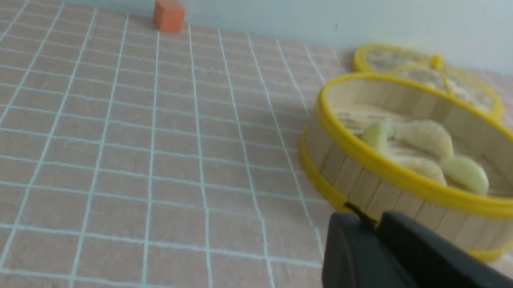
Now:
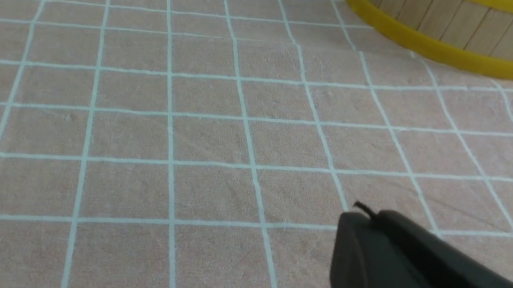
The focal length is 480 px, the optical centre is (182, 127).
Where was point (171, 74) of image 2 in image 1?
[147, 243]
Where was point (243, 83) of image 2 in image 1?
[212, 255]
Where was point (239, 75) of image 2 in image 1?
[209, 247]
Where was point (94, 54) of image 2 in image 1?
[80, 219]
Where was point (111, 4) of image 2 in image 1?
[100, 168]
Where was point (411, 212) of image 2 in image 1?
out of view
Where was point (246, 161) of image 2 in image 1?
out of view
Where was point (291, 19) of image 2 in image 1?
[258, 190]
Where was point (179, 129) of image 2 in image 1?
out of view
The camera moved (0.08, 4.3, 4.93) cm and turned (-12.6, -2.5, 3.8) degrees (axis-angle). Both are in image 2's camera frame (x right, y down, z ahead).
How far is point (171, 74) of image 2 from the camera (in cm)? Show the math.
In image 1: (147, 243)
Lens distortion: small
With the camera's turn undone = (147, 243) rotated by (12.6, 2.5, -3.8) degrees = (173, 137)
Disparity in y = 137 − 74 = 63 px
Pixels from centre = 137 − 127 = 10 px
Depth = (focal length × move down − pixels from centre × move ahead) / disparity = (480 × 4.3 − 10 × 4.93) / 63 = (2064 − 49.3) / 63 = 2014.7 / 63 = 32.0 cm
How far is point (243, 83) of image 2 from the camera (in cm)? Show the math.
In image 1: (212, 255)
Lens distortion: small
With the camera's turn undone = (212, 255) rotated by (12.6, 2.5, -3.8) degrees = (237, 144)
Disparity in y = 144 − 83 = 61 px
Pixels from centre = 144 − 127 = 17 px
Depth = (focal length × move down − pixels from centre × move ahead) / disparity = (480 × 4.3 − 17 × 4.93) / 61 = (2064 − 83.81) / 61 = 1980.19 / 61 = 32.5 cm
